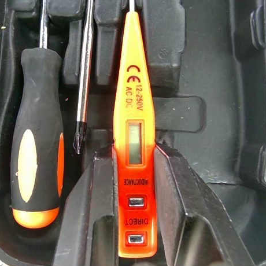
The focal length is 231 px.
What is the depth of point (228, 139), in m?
0.12
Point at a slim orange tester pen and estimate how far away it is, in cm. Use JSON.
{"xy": [132, 110], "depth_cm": 9.5}
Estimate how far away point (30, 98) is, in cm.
10.7
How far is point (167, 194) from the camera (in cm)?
7.1
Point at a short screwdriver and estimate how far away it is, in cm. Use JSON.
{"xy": [36, 167], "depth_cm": 10.2}
